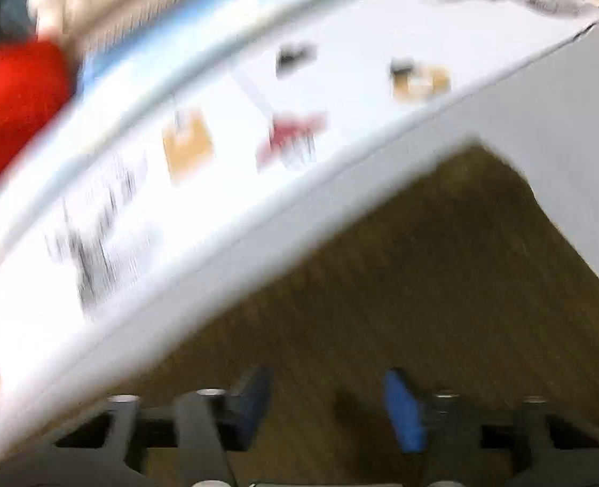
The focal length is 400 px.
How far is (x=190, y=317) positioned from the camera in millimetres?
294

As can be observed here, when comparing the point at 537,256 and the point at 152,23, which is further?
the point at 152,23

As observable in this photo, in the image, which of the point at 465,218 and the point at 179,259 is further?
the point at 179,259

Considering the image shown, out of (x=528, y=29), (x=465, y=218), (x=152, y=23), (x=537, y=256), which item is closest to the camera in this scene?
(x=537, y=256)

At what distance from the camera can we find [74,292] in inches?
15.16

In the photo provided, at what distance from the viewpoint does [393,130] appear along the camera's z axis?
31.9 centimetres

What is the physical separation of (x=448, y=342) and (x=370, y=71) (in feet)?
0.968

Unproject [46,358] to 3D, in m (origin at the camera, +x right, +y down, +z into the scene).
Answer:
(-0.274, 0.114, 0.350)

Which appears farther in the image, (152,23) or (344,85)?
(152,23)

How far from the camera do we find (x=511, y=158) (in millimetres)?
258

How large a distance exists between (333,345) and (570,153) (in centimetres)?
22.1

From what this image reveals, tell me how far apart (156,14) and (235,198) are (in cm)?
96.0

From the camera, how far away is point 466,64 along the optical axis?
33.6 cm

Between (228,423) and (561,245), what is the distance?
21.8 cm

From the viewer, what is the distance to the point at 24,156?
0.754 m

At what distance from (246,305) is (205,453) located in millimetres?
208

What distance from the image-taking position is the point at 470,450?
6.3cm

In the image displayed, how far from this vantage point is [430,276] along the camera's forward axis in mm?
230

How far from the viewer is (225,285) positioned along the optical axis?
29.7cm

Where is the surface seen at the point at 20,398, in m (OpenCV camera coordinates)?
(-0.315, 0.160, 0.337)

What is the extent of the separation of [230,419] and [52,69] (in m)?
1.050

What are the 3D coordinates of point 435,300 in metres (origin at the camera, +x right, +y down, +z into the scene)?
(0.079, 0.032, 0.220)

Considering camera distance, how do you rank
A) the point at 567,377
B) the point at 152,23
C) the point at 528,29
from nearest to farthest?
the point at 567,377 < the point at 528,29 < the point at 152,23
